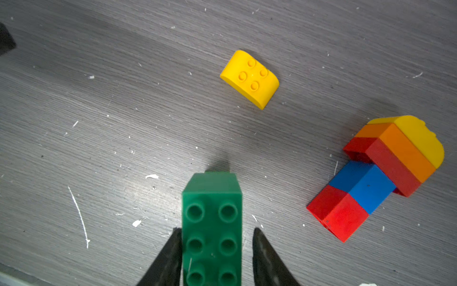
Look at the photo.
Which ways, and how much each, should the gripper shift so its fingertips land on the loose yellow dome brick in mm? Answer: right by 28 millimeters, up by 70 millimeters, forward by 117 millimeters
